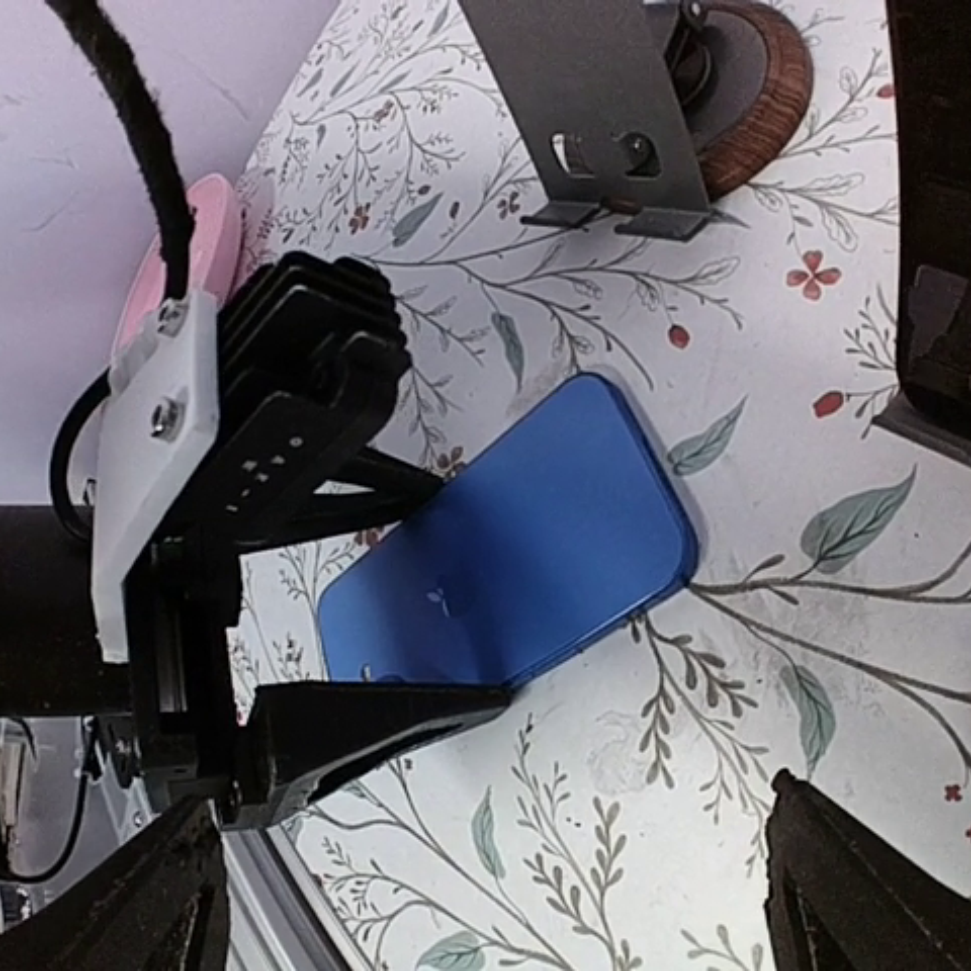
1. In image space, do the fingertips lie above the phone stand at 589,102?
No.
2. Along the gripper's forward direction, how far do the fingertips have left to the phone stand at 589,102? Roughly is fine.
Still 0.14 m.
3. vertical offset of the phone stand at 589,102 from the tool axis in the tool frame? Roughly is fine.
Shift 0.11 m up.
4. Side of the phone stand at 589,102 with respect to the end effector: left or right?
The phone stand at 589,102? right.
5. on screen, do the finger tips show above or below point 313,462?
In the 2D image, the finger tips are below point 313,462.
